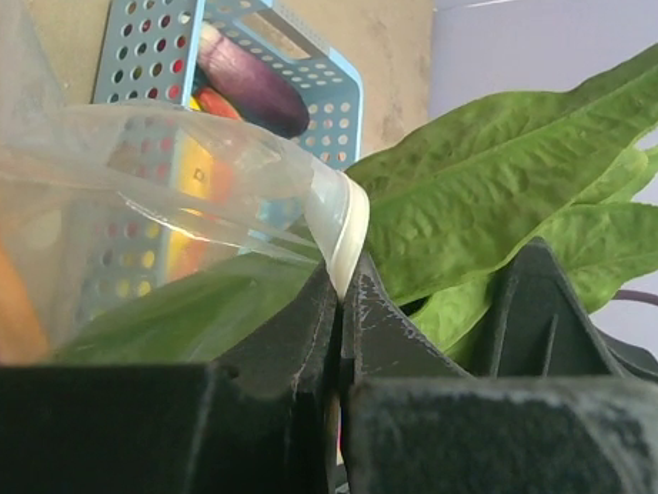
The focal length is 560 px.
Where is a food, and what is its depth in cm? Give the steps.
Location: (263, 97)
Opposite edges: (231, 102), (264, 65)
Span in the image = sqrt((264 - 231)^2 + (102 - 65)^2) = 50 px
Physical span: about 3.8 cm
Depth = focal length * physical span / span in the image = 560 * 3.8 / 50 = 42.6 cm
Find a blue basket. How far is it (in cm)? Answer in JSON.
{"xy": [156, 20], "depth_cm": 31.5}
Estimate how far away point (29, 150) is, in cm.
28.3
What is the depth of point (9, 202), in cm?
28.0
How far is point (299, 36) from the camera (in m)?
0.398
